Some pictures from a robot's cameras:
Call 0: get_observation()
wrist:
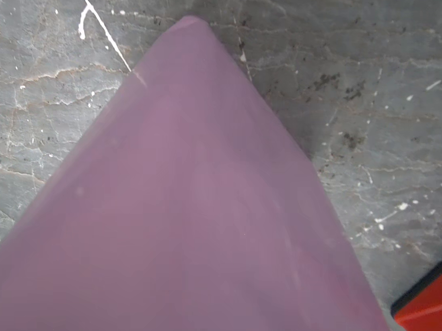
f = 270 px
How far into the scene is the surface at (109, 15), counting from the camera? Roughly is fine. 18 cm
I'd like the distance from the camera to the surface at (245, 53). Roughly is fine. 19 cm
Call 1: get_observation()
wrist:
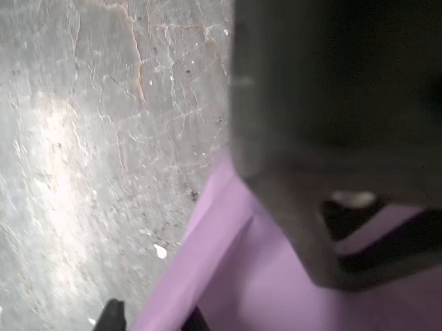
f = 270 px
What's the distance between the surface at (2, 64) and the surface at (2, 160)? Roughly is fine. 8 cm
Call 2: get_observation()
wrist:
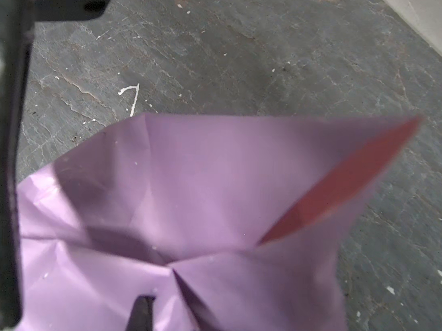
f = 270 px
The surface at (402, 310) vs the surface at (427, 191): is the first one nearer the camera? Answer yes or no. yes
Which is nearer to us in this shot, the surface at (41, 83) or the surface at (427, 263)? the surface at (41, 83)
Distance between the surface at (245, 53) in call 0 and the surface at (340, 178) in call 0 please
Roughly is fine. 11 cm
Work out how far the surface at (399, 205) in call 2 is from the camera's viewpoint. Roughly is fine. 32 cm
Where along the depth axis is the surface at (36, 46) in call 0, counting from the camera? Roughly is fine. 18 cm
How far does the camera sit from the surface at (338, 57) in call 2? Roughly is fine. 37 cm
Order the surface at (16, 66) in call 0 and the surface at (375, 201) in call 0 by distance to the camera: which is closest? the surface at (16, 66) in call 0
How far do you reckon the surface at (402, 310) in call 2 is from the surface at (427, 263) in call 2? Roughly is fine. 5 cm
